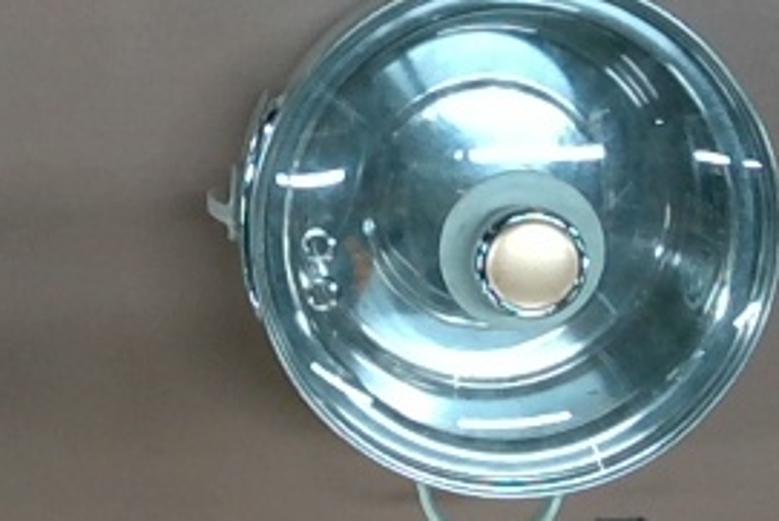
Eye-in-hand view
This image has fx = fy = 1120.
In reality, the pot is 9.5 inches wide.
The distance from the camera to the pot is 17.8 inches.
